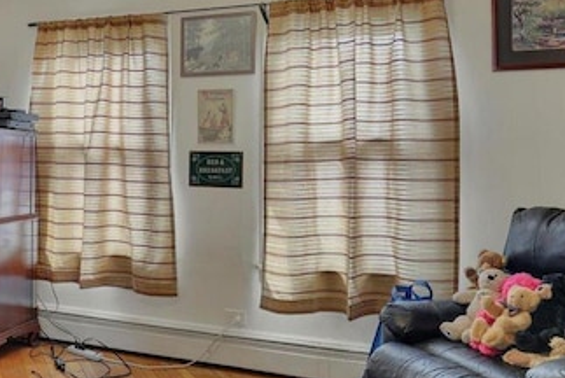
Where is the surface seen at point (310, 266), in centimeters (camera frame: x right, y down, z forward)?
(14, 40, 302)

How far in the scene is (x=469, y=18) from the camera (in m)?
2.87

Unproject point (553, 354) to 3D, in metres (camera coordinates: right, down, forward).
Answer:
(0.93, 0.57, 2.09)

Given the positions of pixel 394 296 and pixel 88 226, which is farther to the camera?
pixel 88 226

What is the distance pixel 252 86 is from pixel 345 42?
0.57 m

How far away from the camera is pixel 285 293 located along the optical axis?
3047mm

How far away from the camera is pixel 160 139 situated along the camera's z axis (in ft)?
10.6

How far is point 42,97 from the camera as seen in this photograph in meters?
3.38

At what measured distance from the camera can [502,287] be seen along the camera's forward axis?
91.0 inches

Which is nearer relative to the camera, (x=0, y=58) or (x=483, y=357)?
(x=483, y=357)

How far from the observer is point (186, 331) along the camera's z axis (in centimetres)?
329

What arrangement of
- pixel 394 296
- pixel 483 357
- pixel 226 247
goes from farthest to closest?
pixel 226 247 > pixel 394 296 > pixel 483 357

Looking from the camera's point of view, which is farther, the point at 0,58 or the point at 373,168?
the point at 0,58

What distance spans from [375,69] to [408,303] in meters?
1.17

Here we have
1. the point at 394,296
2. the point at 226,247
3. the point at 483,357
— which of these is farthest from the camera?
the point at 226,247

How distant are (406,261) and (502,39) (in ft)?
3.86

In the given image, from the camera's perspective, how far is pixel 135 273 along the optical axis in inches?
129

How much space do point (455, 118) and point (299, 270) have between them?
43.0 inches

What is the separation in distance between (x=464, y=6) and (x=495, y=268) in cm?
130

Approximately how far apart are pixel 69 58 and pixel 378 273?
7.24 ft

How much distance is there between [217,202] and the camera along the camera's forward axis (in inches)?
127

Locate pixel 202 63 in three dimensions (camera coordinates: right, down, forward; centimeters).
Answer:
(-47, -72, 319)

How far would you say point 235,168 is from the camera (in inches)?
125
